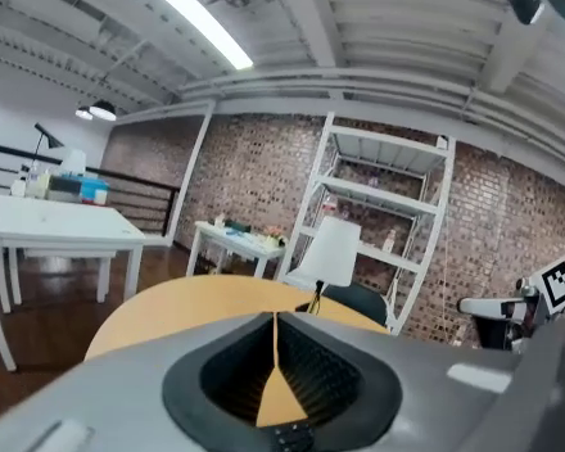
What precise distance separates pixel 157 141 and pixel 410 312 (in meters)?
4.956

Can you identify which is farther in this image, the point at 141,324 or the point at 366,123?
the point at 366,123

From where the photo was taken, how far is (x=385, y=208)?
1.770 metres

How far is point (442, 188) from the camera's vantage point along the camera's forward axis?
112.6 centimetres

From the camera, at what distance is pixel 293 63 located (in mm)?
2001

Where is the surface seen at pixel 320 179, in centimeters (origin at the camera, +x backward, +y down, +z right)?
(-144.1, -35.7, 29.2)

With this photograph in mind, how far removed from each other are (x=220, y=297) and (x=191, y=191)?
2642mm

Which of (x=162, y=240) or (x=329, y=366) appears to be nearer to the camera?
(x=329, y=366)

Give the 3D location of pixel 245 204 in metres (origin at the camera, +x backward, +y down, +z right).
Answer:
(-2.458, -0.275, -0.473)

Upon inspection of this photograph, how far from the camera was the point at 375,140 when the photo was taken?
4.342 feet

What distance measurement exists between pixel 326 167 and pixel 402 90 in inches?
43.22

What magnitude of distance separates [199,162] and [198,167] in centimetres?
8.8

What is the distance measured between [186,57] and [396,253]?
11.652 feet

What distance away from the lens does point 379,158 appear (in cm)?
170.4

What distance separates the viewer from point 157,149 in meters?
3.327

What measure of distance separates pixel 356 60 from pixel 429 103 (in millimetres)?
940

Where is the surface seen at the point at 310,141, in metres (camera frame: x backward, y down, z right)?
(-2.186, -1.005, 0.338)

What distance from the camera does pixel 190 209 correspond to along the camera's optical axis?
2841mm

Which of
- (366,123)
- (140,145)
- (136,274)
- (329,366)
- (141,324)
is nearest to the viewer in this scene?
(329,366)

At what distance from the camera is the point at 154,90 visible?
290.2 cm

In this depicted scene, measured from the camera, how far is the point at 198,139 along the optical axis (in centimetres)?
269.5

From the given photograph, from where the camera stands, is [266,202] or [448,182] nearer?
[448,182]

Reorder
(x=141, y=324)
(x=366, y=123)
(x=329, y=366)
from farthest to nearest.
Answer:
(x=366, y=123) > (x=141, y=324) > (x=329, y=366)
